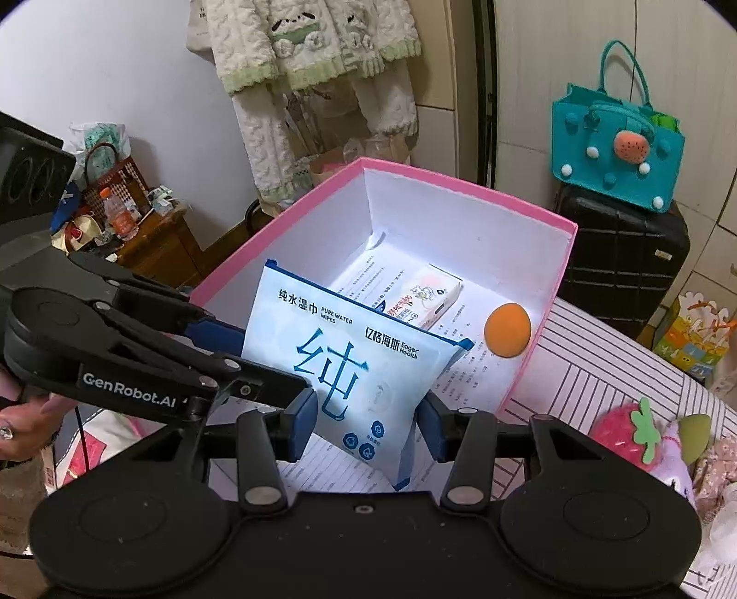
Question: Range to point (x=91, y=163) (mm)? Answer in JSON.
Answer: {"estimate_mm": 741}

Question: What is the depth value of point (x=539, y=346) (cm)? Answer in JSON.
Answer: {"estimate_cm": 27.5}

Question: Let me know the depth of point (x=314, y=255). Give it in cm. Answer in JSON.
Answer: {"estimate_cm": 30.7}

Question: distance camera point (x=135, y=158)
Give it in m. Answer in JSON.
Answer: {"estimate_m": 0.942}

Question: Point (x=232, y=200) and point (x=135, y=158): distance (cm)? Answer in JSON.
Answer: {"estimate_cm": 50.5}

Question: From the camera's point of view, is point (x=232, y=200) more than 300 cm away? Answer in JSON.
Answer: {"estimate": false}

